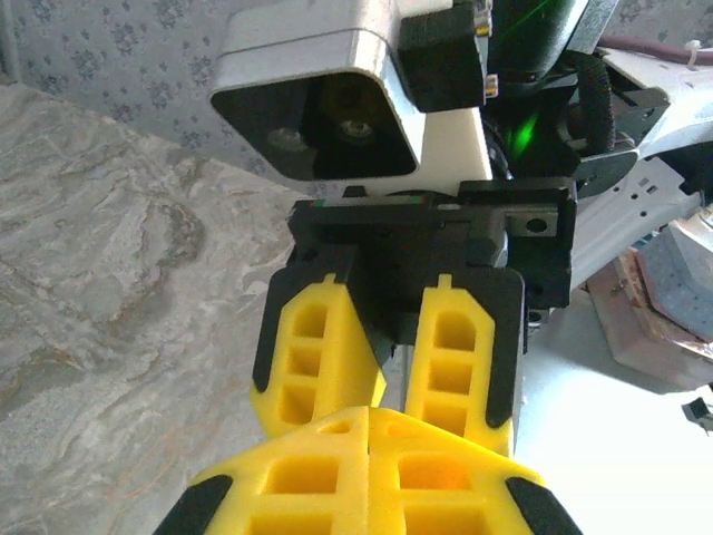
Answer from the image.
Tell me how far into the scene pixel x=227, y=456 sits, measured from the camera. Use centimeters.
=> 40.1 cm
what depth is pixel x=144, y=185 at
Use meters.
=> 0.592 m
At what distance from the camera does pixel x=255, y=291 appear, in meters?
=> 0.544 m
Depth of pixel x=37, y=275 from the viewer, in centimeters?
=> 44.7 cm
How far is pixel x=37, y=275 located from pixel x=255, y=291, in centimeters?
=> 22.6 cm
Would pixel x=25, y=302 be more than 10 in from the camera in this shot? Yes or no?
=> yes
